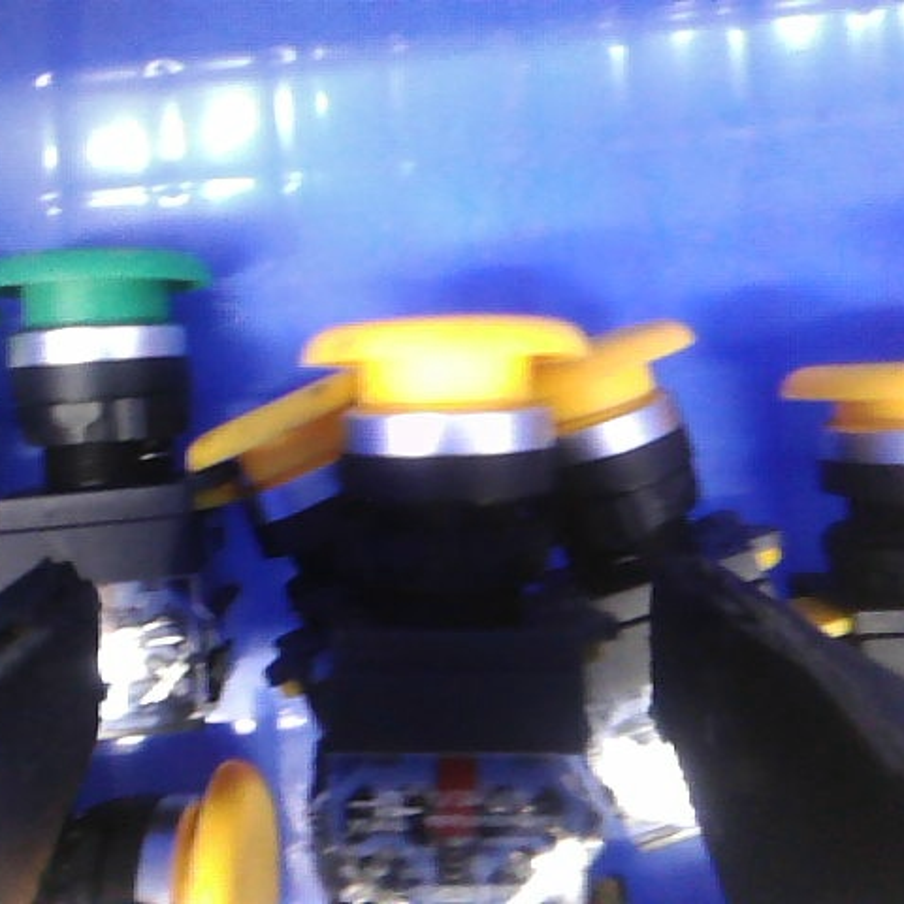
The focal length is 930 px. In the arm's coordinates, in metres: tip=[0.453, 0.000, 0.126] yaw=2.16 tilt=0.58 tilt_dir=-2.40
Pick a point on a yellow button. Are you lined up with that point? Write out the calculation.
Yellow button: at (441, 368)
Where the gripper would land: (362, 677)
Offset right in the image ~ 0.009 m
Offset up in the image ~ 0.037 m
Image right, in the arm's axes = (cos(yaw), sin(yaw)) = (cos(2.16), sin(2.16)) = (-0.556, 0.831)
Image up, in the arm's axes = (-sin(yaw), cos(yaw)) = (-0.831, -0.556)
Move = offset right * image right + offset up * image up = 0.009 * (-0.556, 0.831) + 0.037 * (-0.831, -0.556) = (-0.036, -0.013) m
Target = tip + move = (0.453, 0.000) + (-0.036, -0.013) = (0.417, -0.013) m
Length of the move = sqrt((-0.036)**2 + (-0.013)**2) = 0.038 m
Lined up (within 0.02 m)? 0.038 >= 0.02, so no
